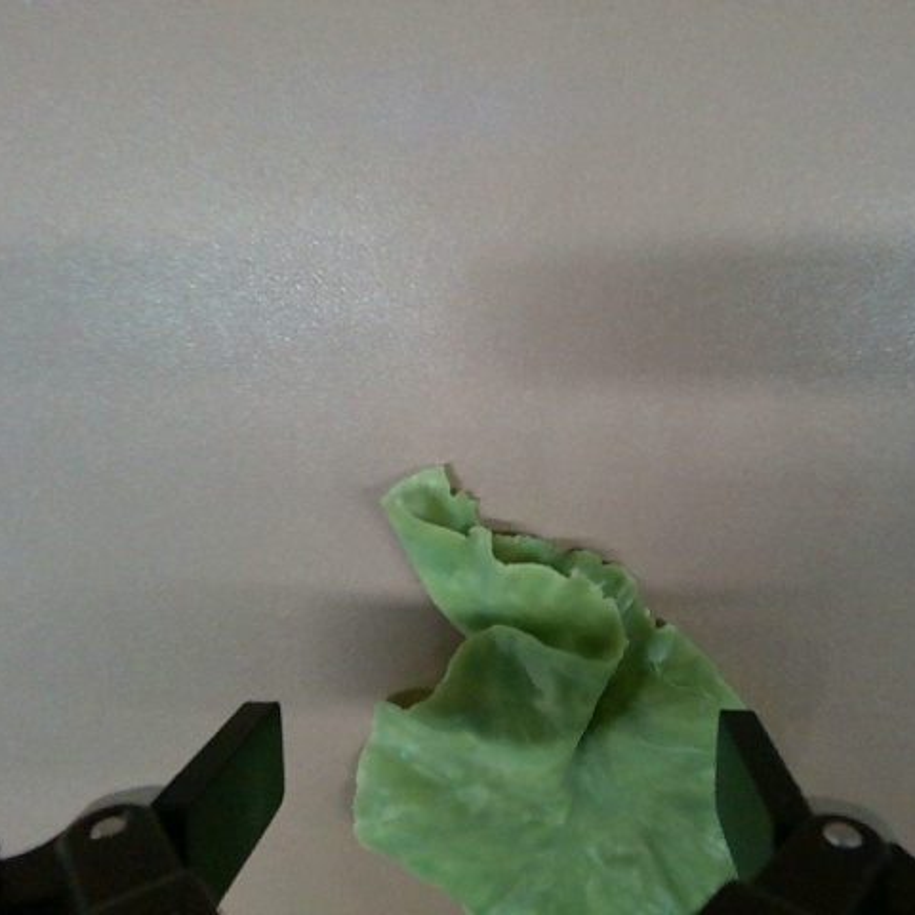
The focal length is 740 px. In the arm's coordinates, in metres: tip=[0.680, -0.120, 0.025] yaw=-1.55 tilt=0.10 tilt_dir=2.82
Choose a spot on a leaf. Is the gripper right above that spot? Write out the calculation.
Leaf: at (548, 786)
Going straight down, the gripper lands at: (506, 715)
Offset right in the image ~ 0.009 m
Offset up in the image ~ -0.024 m
Image right, in the arm's axes = (cos(yaw), sin(yaw)) = (cos(-1.55), sin(-1.55)) = (0.021, -1.000)
Image up, in the arm's axes = (-sin(yaw), cos(yaw)) = (1.000, 0.021)
Move = offset right * image right + offset up * image up = 0.009 * (0.021, -1.000) + (-0.024) * (1.000, 0.021) = (-0.024, -0.010) m
Target = tip + move = (0.680, -0.120) + (-0.024, -0.010) = (0.656, -0.130) m
Length of the move = sqrt((-0.024)**2 + (-0.010)**2) = 0.026 m
Lined up (within 0.02 m)? 0.026 >= 0.02, so no
